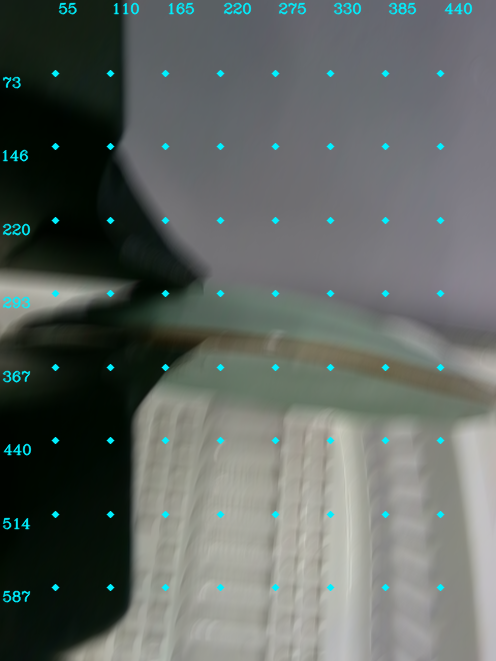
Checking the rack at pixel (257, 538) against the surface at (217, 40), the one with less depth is the surface at (217, 40).
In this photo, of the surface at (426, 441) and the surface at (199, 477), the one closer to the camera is the surface at (426, 441).
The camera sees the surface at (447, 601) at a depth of 22.4 cm.
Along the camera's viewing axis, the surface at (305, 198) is 28.2 cm out.
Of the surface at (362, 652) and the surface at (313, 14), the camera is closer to the surface at (313, 14).
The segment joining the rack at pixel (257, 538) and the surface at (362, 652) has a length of 11.0 cm.
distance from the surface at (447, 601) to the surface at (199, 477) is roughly 19.1 cm
